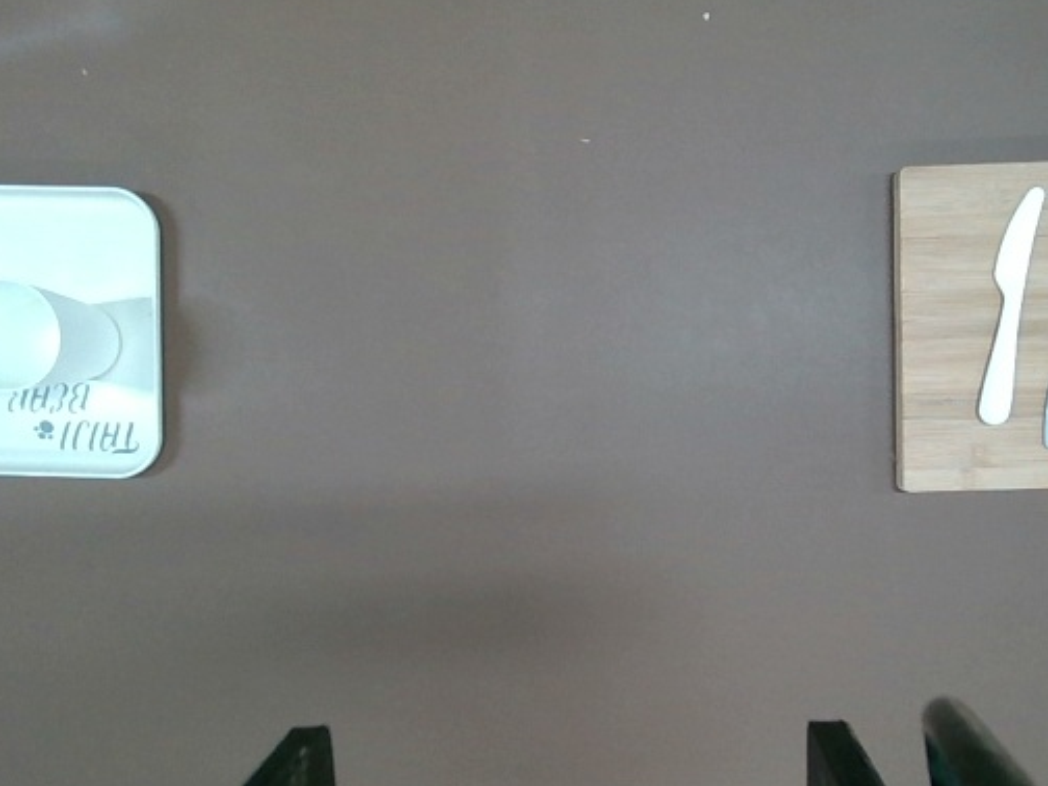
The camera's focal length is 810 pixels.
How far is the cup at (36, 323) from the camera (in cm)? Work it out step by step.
Physical size ≈ 6.6 cm
Edge pixels: (36, 287), (36, 385)
Size in the image = 385 - 287 = 98 px
Distance = focal length · physical size / size in the image = 810 · 6.6 / 98 = 54.6 cm
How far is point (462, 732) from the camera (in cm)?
63.4
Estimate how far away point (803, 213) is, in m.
0.600
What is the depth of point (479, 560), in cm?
62.3
